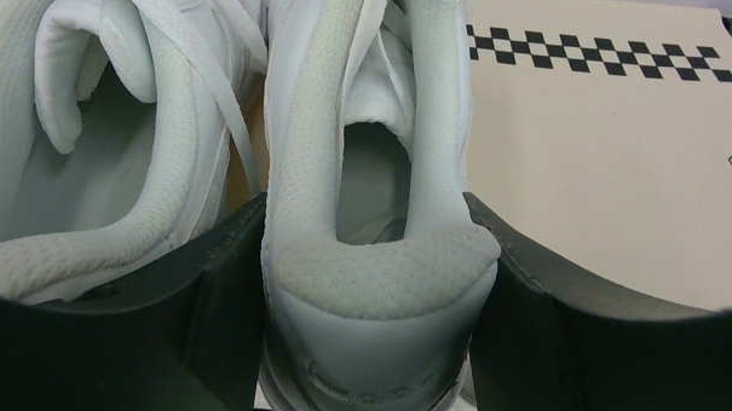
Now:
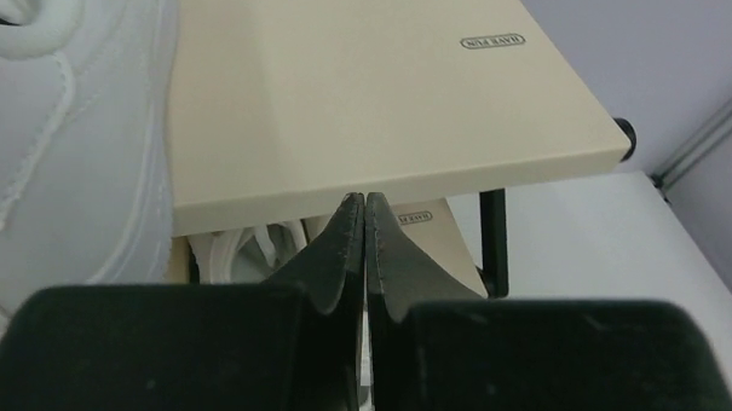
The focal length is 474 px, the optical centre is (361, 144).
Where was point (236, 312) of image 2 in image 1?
on the gripper
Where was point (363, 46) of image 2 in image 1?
[619, 149]
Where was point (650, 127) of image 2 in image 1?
out of view
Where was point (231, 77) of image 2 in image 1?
[494, 165]
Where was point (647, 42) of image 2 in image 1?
out of view
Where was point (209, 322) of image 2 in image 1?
on the gripper
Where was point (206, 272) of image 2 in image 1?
hidden
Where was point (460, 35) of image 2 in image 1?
[726, 151]
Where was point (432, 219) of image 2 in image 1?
hidden
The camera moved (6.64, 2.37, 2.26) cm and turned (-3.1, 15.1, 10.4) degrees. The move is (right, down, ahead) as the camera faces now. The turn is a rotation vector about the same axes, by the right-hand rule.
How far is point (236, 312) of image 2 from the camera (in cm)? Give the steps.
Match in image 1: it moves with the camera, so can't triangulate
Depth ≈ 3.3 cm
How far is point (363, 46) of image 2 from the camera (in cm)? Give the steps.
Match in image 1: (619, 149)
Lens distortion: small
Corrected for the turn = (619, 149) rotated by (3.1, -15.1, -10.4) degrees = (470, 92)
Parallax in x = 470 - 363 = 107 px
Pixels from centre = 470 - 361 = 109 px
Depth = (focal length * move right - pixels from centre * move ahead) / parallax = (474 * 6.64 - 109 * 2.26) / 107 = (3147.36 - 246.34) / 107 = 2901.02 / 107 = 27.1 cm
